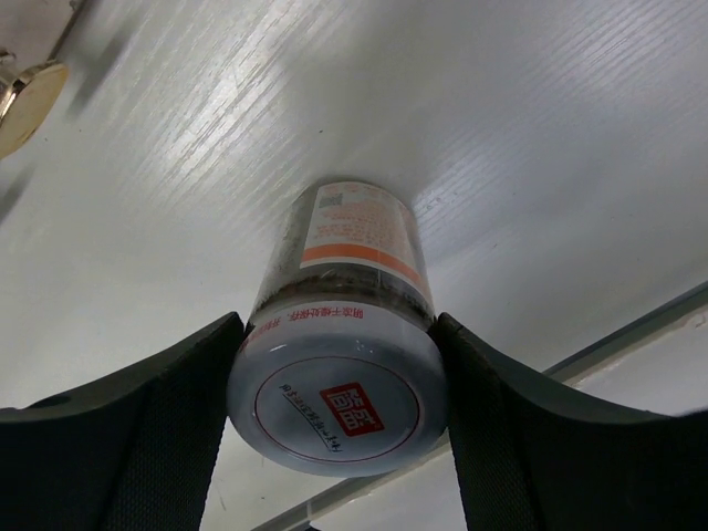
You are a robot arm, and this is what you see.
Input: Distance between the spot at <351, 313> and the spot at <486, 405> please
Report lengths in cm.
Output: 3.7
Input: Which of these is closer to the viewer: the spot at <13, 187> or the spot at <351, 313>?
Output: spot at <351, 313>
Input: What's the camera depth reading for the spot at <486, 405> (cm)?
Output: 8.9
